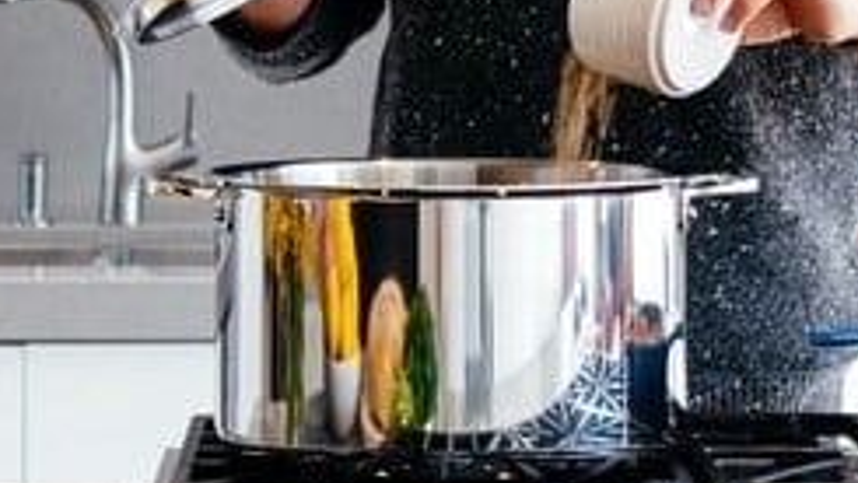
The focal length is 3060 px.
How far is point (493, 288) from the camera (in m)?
1.395
